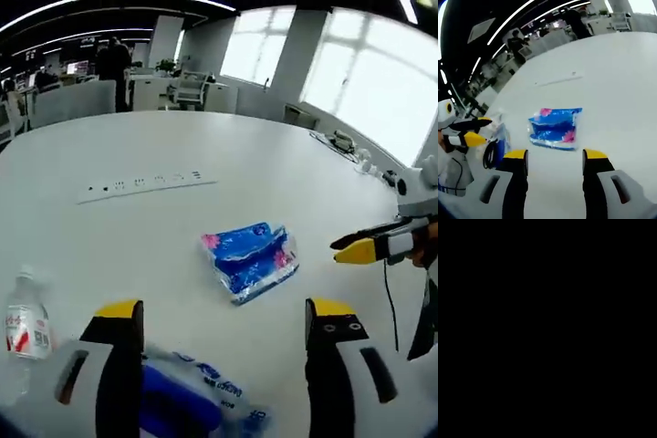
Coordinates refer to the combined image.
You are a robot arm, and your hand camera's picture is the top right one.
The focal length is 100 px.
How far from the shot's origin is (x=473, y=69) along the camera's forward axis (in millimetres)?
3486

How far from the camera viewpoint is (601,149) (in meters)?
0.152

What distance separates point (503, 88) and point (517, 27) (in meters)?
3.663

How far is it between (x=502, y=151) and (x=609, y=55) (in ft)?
1.858

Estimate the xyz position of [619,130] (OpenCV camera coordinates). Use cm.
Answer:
(14.1, 4.3, 15.0)

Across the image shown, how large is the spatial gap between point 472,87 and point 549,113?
5.281m

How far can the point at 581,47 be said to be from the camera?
49.4cm

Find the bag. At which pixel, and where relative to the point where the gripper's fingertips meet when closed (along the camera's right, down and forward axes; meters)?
(498, 137), offset (-0.214, 0.059, 0.210)

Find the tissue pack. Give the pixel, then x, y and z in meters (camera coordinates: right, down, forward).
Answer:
(554, 127), at (0.016, 0.041, 0.218)

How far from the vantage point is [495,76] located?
4.029 metres

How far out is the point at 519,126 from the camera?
12.84 inches

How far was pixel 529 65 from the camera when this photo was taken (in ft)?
2.578

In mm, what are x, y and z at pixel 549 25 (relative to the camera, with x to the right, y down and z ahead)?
(5, -2808, 2339)

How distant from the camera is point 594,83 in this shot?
0.856 feet

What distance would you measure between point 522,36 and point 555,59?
3388 millimetres

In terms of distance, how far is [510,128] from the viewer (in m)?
0.347

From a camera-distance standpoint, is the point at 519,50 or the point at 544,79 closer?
the point at 544,79

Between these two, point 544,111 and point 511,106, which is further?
point 511,106

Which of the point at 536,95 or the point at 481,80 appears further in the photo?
the point at 481,80
